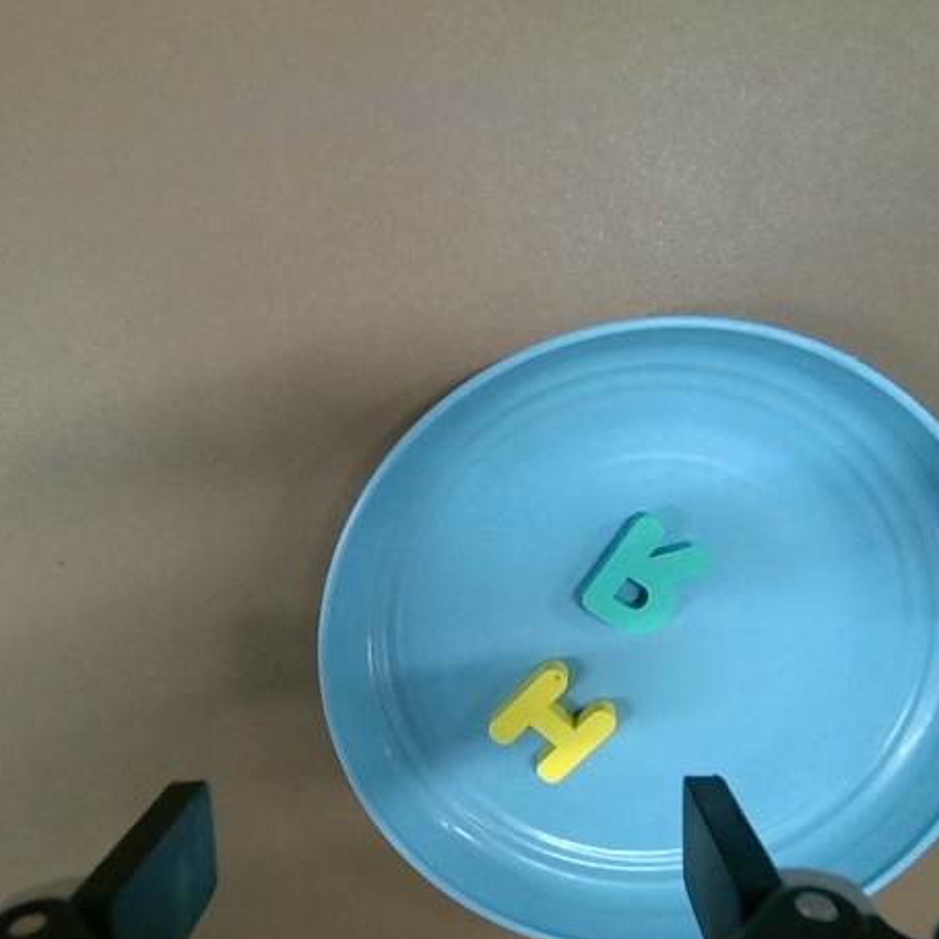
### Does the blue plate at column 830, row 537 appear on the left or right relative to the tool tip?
right

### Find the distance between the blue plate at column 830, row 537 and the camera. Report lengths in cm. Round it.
23

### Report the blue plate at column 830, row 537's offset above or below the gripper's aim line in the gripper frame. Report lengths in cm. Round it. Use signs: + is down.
-4

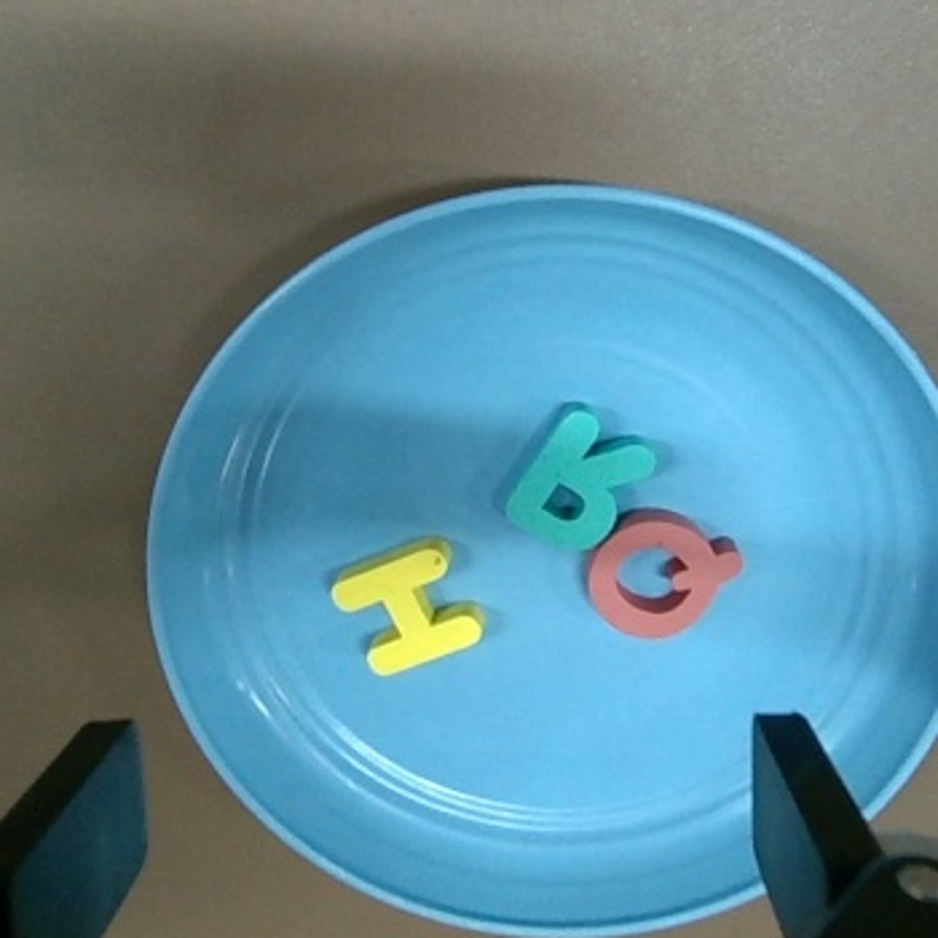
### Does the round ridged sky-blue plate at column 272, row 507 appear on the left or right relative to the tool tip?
left

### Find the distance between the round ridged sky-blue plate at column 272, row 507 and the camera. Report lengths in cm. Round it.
26

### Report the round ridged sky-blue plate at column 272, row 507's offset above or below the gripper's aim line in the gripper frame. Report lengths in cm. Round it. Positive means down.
-1

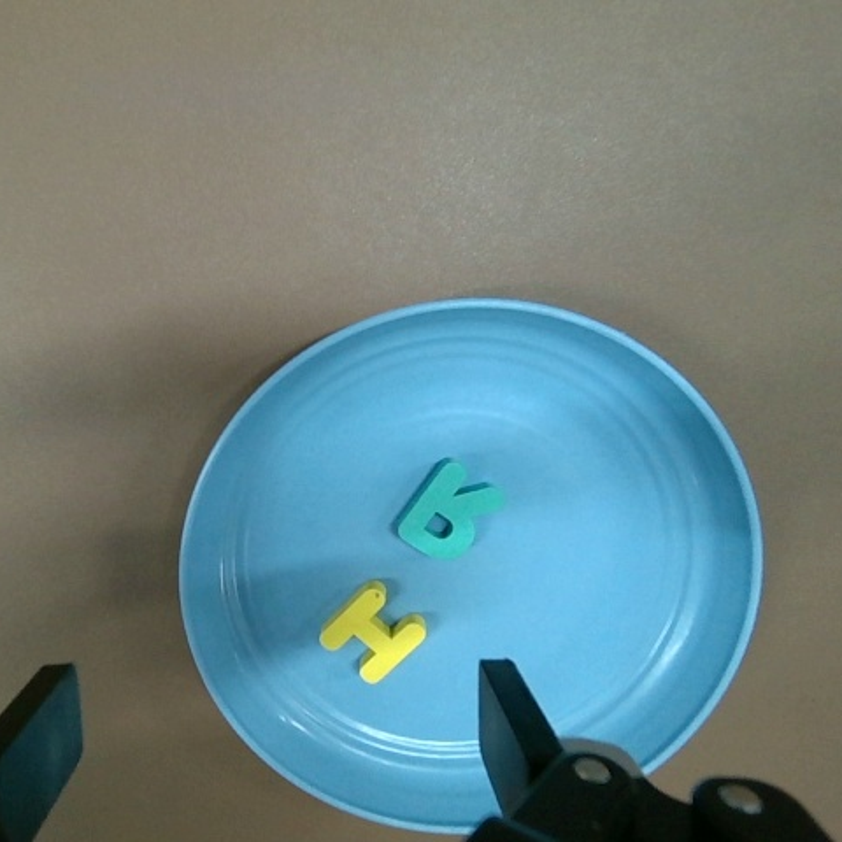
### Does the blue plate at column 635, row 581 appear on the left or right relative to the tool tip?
right

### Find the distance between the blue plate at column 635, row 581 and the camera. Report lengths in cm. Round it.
25

